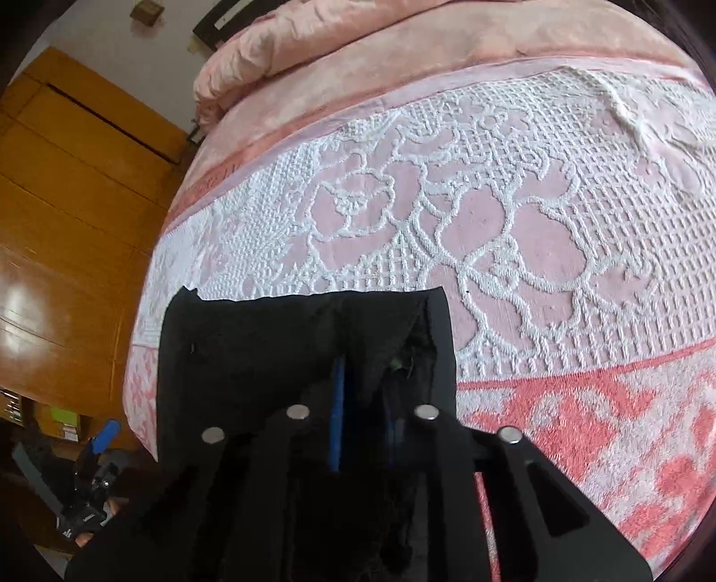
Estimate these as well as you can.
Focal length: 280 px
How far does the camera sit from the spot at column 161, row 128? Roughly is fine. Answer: 154 centimetres or so.
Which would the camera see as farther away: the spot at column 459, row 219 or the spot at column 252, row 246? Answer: The spot at column 252, row 246 is further away.
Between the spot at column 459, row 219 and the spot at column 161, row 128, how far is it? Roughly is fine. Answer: 258 centimetres or so.
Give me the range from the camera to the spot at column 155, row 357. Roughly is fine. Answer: Estimated at 45 centimetres.
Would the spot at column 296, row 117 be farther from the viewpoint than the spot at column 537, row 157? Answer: Yes
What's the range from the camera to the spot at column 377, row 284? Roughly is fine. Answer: Estimated at 23 centimetres.
